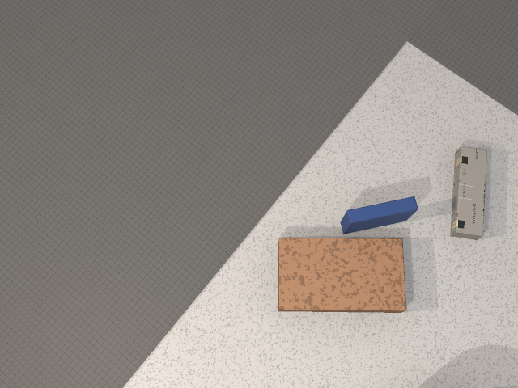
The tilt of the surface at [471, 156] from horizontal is 0°.
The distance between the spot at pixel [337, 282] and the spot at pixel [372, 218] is 0.058 meters.
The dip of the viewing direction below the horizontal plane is 74°.
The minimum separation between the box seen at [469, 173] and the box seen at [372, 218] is 0.039 meters.
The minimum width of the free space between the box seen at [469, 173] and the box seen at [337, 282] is 0.047 meters.
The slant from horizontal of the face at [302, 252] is 0°.
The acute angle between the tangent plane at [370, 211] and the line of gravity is 89°.
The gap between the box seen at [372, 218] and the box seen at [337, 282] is 0.007 meters.
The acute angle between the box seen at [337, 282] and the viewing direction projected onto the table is 89°.
